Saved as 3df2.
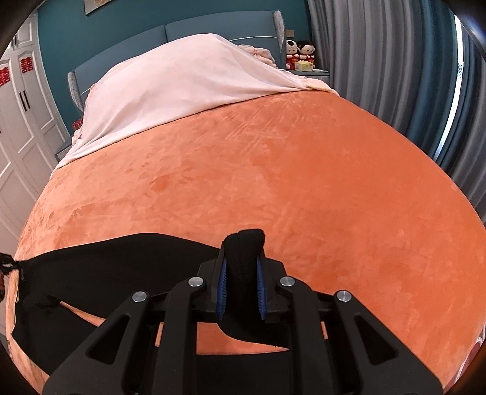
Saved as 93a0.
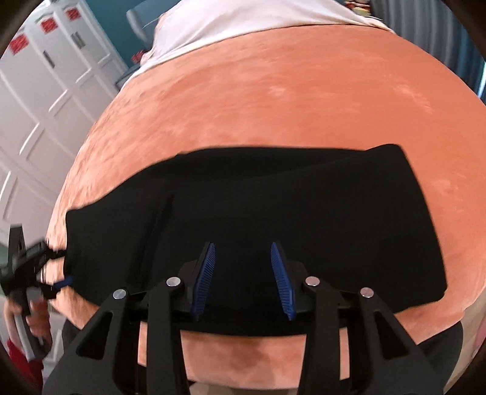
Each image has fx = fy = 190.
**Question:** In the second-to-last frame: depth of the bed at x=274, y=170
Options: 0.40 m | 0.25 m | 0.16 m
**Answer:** 0.40 m

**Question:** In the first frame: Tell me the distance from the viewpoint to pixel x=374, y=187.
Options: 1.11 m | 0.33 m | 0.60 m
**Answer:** 0.33 m

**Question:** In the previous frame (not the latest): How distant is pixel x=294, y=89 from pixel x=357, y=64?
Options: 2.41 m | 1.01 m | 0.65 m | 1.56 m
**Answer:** 0.65 m

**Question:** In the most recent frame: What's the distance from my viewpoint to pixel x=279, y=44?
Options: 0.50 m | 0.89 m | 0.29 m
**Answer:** 0.50 m

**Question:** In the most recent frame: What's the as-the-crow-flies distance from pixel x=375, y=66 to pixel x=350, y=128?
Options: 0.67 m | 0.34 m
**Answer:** 0.34 m

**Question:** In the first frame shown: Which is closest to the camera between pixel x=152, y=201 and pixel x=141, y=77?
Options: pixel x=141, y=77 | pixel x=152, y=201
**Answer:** pixel x=152, y=201

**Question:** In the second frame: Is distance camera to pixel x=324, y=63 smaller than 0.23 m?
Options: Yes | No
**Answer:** No

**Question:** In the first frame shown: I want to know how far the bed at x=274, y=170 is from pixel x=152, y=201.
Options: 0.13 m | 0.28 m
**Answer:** 0.28 m

